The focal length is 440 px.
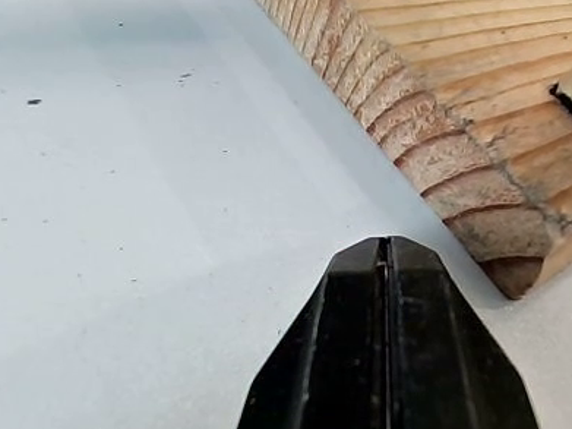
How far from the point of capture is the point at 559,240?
0.084 meters

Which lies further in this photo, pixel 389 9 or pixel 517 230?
pixel 389 9

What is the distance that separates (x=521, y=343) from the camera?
0.298 ft

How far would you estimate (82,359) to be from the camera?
0.286 ft

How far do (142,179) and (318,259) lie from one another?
4.5 centimetres

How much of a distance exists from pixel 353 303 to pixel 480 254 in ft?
0.147

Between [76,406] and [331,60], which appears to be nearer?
[76,406]

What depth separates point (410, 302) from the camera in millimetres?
66

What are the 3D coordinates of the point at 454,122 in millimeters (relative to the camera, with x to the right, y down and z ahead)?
(40, -22, 100)

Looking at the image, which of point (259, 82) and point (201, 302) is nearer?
point (201, 302)

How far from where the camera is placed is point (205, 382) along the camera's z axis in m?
0.086

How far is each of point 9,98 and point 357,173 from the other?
86mm

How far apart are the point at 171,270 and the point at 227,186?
1.00 inches

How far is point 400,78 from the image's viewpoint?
111 mm

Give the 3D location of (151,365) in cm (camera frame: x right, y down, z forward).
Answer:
(-2.4, 2.8, 8.7)

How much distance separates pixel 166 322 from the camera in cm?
9.2

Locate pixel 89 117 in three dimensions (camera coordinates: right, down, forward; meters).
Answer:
(-0.047, -0.024, 0.122)

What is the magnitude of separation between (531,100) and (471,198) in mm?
34

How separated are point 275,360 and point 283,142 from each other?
0.071 metres

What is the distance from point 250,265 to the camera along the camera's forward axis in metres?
0.101

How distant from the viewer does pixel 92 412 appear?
82 mm
